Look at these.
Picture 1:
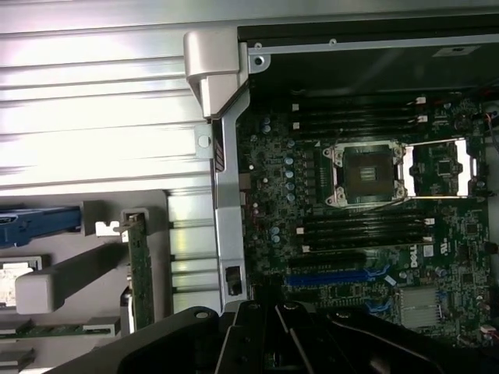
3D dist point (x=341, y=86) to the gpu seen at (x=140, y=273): 28.7 cm
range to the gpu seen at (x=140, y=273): 30.9 cm
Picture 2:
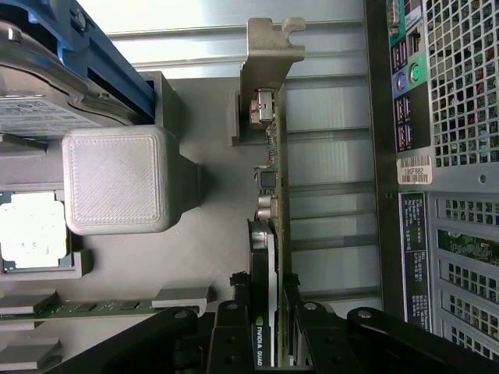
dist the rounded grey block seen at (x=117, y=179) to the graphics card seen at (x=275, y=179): 8.9 cm
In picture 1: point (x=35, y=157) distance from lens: 36.8 cm
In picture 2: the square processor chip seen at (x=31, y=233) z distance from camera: 20.0 cm
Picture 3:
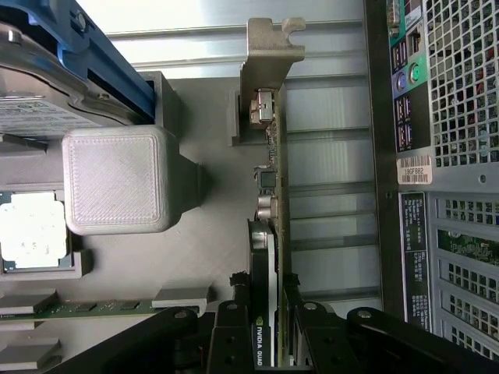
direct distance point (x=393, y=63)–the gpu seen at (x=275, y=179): 12.8 cm
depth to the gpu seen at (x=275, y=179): 15.4 cm
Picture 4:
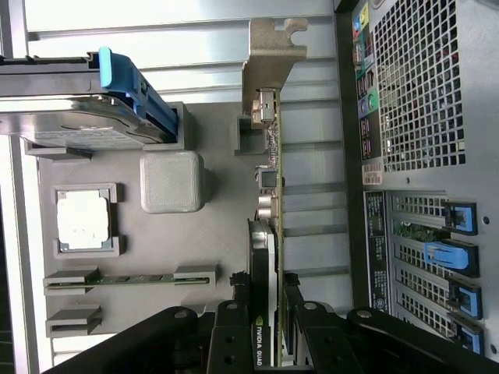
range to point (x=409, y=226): 23.9 cm
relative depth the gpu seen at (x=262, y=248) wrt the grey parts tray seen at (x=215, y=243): -13.9 cm
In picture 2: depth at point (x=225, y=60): 22.3 cm
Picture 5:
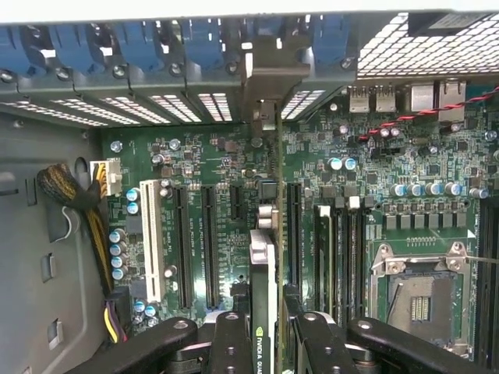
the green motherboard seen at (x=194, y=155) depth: 22.0 cm
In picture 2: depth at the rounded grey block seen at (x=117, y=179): 7.9 cm
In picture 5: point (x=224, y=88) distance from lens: 11.7 cm
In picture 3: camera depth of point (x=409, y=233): 21.2 cm
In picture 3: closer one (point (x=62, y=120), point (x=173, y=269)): point (x=62, y=120)
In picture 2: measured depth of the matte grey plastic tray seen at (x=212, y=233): 22.1 cm
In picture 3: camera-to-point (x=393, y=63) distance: 20.6 cm
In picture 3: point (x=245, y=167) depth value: 22.1 cm
